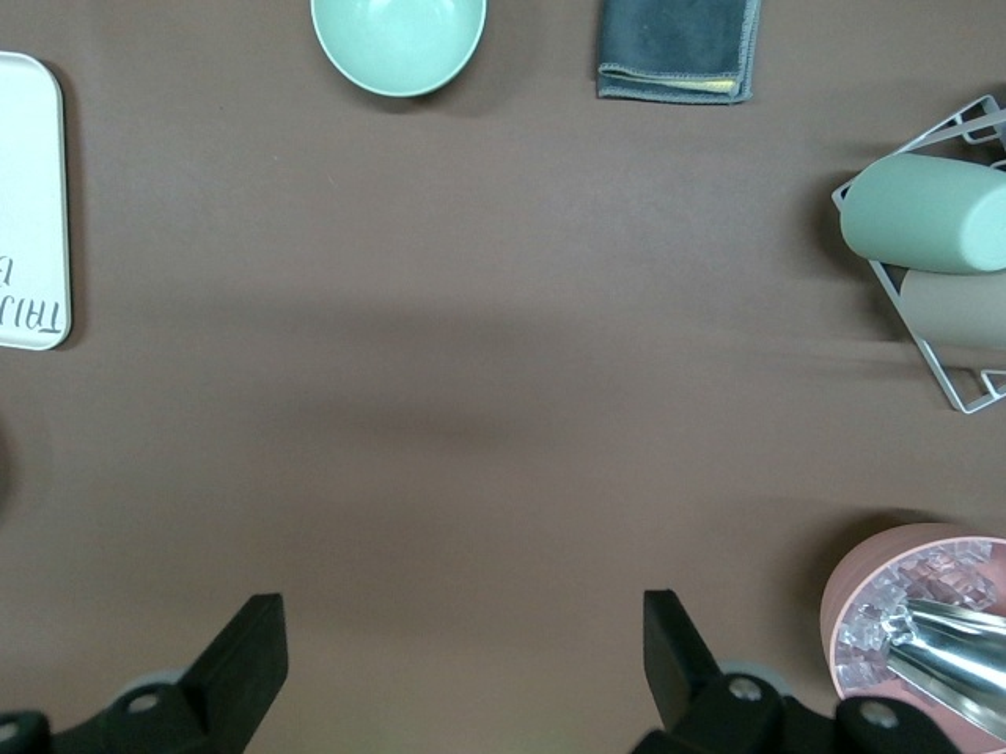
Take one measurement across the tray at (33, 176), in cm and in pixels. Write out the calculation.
True span ≈ 26.3 cm
Edge pixels: (35, 60), (35, 349)
Span in the image = 349 - 60 = 289 px
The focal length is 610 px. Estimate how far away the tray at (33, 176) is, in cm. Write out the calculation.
Depth = focal length × true span / span in the image = 610 × 26.3 / 289 = 55.5 cm
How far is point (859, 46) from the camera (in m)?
0.483
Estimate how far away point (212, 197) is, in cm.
55.2
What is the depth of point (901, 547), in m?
0.486
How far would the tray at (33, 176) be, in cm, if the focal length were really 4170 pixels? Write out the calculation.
Depth = focal length × true span / span in the image = 4170 × 26.3 / 289 = 379.5 cm
